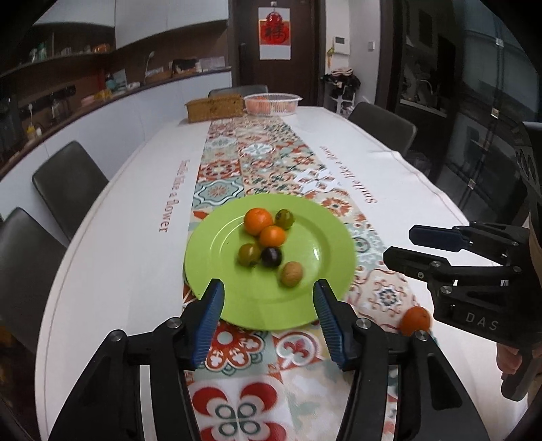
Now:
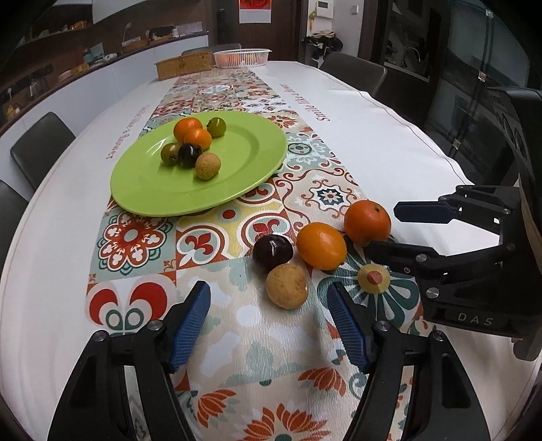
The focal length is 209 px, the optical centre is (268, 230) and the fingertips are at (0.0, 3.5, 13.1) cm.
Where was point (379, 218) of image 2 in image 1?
[425, 322]
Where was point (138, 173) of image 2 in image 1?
[214, 268]
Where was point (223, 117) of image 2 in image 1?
[290, 208]
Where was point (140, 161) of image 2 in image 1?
[212, 253]
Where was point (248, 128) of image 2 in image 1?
[316, 223]
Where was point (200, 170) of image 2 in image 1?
[289, 281]
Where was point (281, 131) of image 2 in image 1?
[341, 223]
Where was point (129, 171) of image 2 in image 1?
[204, 265]
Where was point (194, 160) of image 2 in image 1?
[276, 265]
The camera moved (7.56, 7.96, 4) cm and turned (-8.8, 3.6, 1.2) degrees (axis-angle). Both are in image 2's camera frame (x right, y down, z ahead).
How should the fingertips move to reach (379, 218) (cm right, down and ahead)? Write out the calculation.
Match in image 1: (425, 322)
Lens distortion: too large to triangulate
Depth by eye ≈ 14.5 cm
Right of the camera ≈ 8.6 cm
Down from the camera ≈ -0.9 cm
From the fingertips = (right, down, depth) - fingertips = (8.6, -0.9, 14.5) - (0.0, 3.5, 13.1) = (8.6, -4.4, 1.4) cm
Would closing now pinch that exact spot? no
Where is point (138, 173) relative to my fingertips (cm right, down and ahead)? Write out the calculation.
Match in image 1: (214, 268)
Lens distortion: too large to triangulate
Depth by eye ≈ 20.9 cm
Right of the camera ≈ -15.8 cm
Down from the camera ≈ -6.9 cm
From the fingertips = (right, down, depth) - fingertips = (-15.8, -6.9, 20.9) - (0.0, 3.5, 13.1) = (-15.8, -10.4, 7.8) cm
Would closing now pinch that exact spot? no
